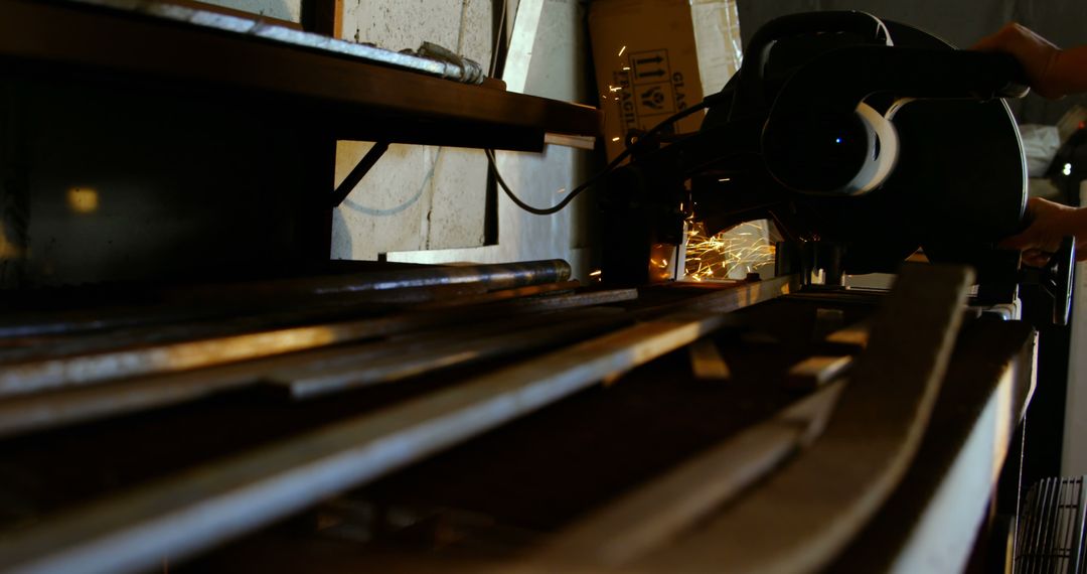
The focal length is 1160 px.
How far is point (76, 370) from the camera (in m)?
1.082
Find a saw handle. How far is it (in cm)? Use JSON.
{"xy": [1062, 279], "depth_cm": 187.3}
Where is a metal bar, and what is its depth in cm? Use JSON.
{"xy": [392, 282], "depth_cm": 165.9}
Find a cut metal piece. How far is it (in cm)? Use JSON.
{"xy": [817, 371], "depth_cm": 122.0}
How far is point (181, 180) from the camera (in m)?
2.129
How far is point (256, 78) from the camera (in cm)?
152.2
